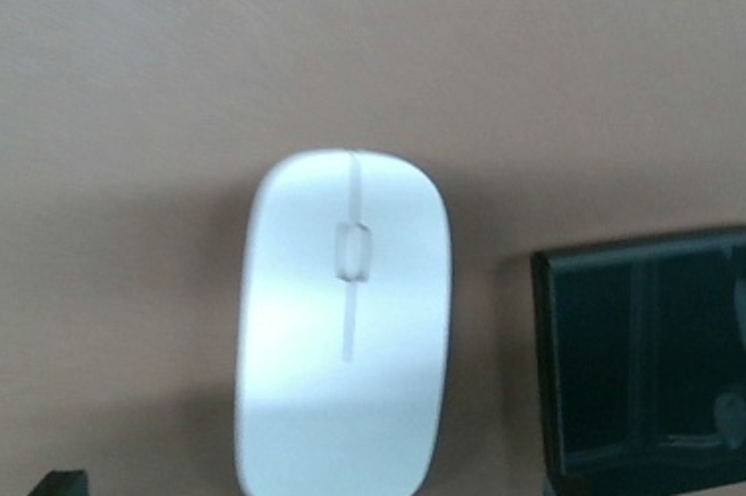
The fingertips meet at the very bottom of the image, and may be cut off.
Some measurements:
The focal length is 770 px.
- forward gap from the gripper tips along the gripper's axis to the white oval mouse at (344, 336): 5.6 centimetres
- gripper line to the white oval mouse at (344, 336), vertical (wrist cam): 1.9 centimetres up
